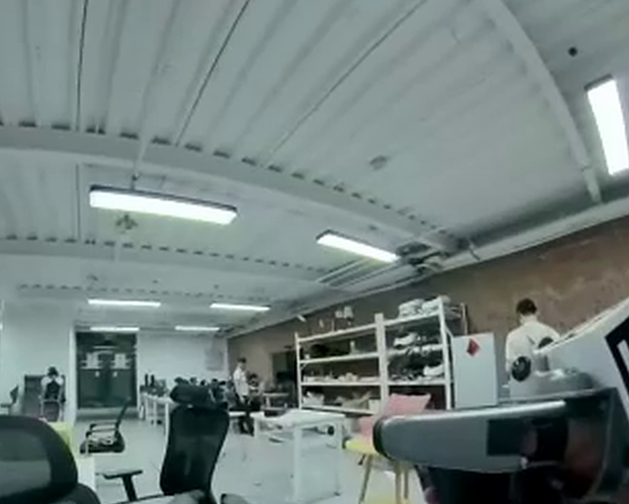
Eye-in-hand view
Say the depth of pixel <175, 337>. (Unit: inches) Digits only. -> 187.0
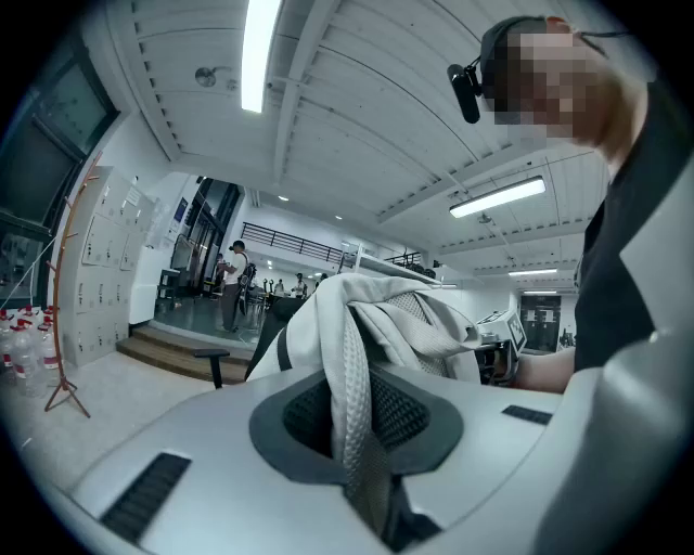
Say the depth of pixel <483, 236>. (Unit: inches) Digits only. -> 118.5
